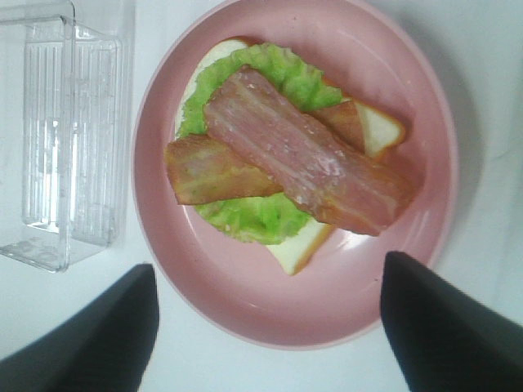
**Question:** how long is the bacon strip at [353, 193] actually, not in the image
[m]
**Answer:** 0.125 metres, roughly.

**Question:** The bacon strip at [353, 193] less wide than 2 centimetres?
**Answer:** no

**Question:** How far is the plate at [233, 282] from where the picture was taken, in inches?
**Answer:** 11.0 inches.

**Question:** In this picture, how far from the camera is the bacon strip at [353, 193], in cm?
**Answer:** Roughly 21.1 centimetres from the viewpoint.

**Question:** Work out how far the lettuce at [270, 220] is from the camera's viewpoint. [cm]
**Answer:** Roughly 24.1 centimetres.

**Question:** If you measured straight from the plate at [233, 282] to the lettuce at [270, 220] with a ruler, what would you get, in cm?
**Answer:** The distance is about 6.5 centimetres.

